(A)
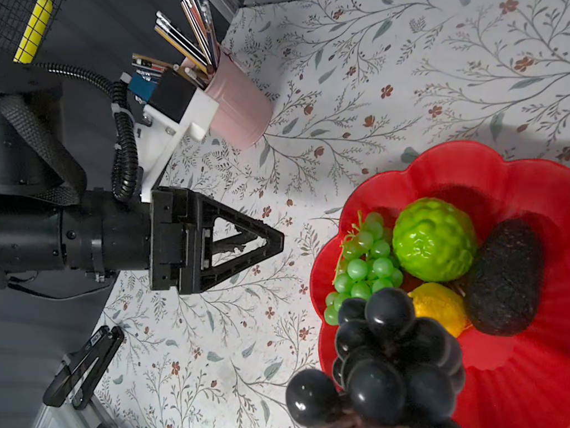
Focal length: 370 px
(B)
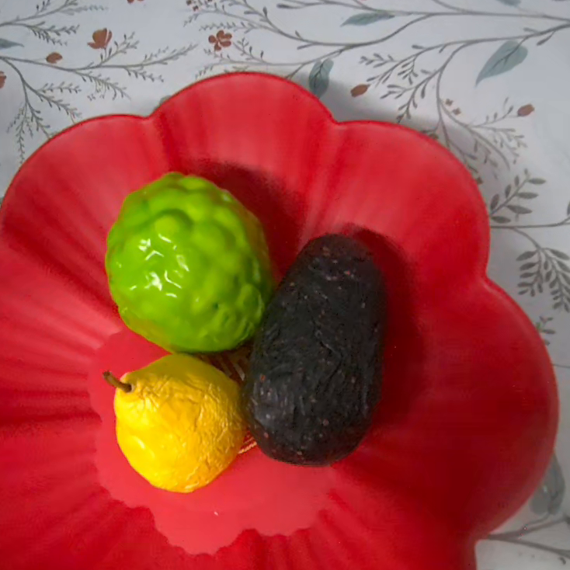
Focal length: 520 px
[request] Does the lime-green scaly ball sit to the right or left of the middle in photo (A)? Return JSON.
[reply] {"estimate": "right"}
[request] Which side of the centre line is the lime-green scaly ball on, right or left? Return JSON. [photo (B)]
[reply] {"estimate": "left"}
